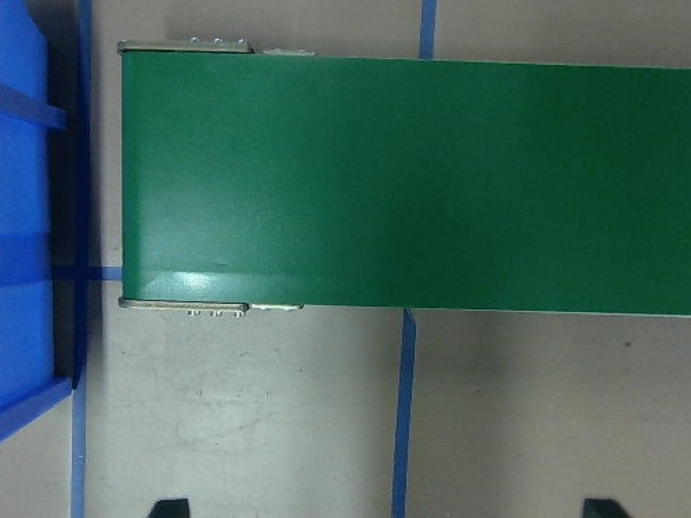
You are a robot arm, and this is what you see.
If I'm looking through this camera, how far away is point x=3, y=307 in cm? ~38.8 centimeters
Find the depth of point x=682, y=416. In cm, please. ~47.1 centimeters
Find the distance between point x=263, y=250 and the camera. In cm, please. ~39.5 centimeters
Guess how far point x=652, y=392 is from the lens. In cm, please. ~47.0 centimeters
I want to know how far point x=368, y=348 is from point x=535, y=395. In cm, please. ~12.8 centimeters
How far is point x=682, y=416 to point x=652, y=392 in cm? ~2.9 centimeters
what depth is point x=535, y=395 at
In cm, please. ~47.0 centimeters
